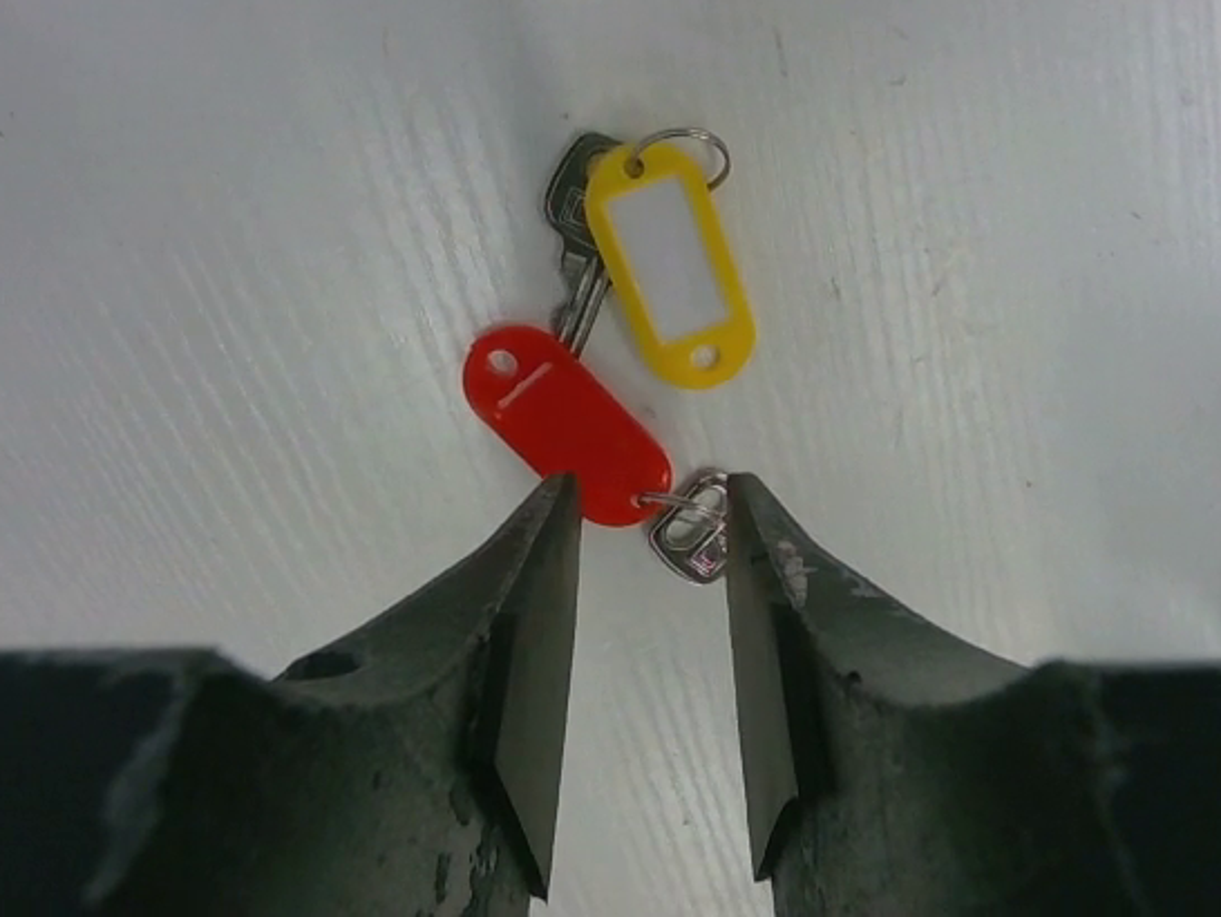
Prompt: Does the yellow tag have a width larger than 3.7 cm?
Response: no

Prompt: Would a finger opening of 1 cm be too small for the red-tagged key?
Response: yes

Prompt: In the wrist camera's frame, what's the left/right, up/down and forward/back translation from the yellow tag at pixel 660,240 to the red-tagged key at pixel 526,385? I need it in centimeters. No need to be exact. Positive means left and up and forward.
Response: [+3, -3, +1]

